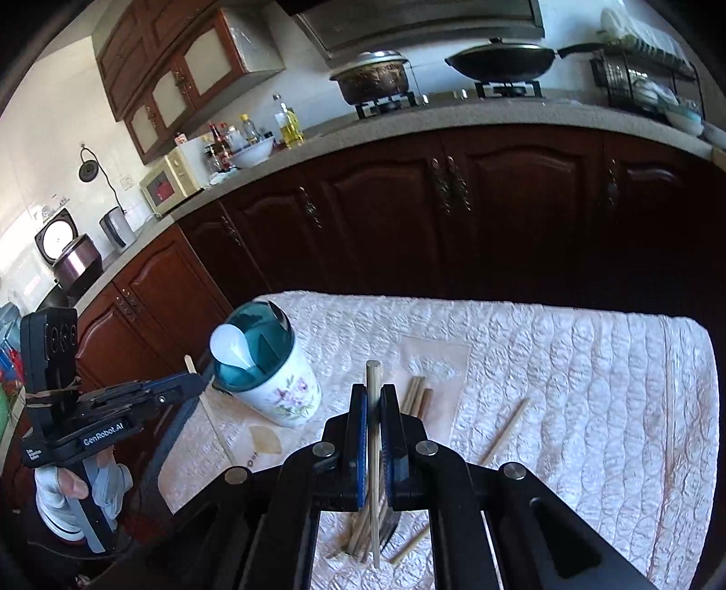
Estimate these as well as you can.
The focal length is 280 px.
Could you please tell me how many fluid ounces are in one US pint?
There are 16 US fluid ounces in one US pint.
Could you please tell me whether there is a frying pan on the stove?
Yes, there is a dark frying pan on the stove.
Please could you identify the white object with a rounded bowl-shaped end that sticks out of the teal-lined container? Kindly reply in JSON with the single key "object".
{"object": "spoon"}
What's the camera depth reading for the loose chopstick at pixel (504, 432)? Use metres. No need to be exact.
0.26 metres
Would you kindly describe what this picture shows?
A gripper holds a pale stick over a table with a white quilted cover, where more sticks and a floral container of utensils rest, while a second gripper held by a gloved hand is at the left and a kitchen with dark wooden cabinets is behind.
